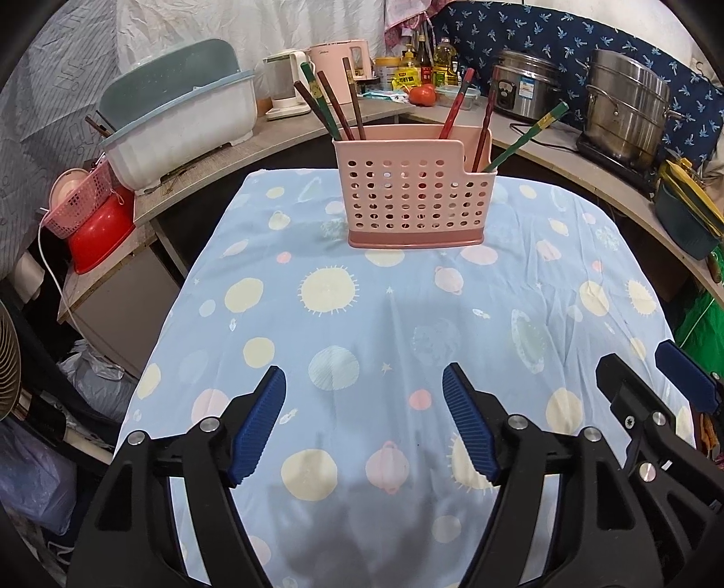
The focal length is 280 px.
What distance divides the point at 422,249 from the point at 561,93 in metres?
1.132

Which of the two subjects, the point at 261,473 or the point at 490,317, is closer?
the point at 261,473

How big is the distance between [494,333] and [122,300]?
76.6 centimetres

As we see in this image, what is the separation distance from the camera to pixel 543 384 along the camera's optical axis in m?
0.220

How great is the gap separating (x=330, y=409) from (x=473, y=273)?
0.223 metres

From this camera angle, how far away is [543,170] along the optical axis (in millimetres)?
528

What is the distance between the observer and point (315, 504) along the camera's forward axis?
6.82 inches

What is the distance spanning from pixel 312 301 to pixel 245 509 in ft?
0.749

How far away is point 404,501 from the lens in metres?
0.172

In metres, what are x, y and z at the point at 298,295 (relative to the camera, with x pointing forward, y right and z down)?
(0.316, -0.074, 0.001)

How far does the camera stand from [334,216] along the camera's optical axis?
0.414 meters

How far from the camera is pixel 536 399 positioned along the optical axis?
21.2 cm

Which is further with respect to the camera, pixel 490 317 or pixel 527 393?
pixel 490 317

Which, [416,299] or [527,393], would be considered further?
[416,299]

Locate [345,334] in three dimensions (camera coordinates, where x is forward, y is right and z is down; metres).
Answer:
(0.280, -0.018, 0.041)

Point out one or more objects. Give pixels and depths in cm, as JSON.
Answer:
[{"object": "leaning chopsticks", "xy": [454, 106], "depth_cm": 26.4}]

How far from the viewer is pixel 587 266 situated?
0.301 meters

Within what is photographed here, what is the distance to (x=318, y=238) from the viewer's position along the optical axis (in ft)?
1.246
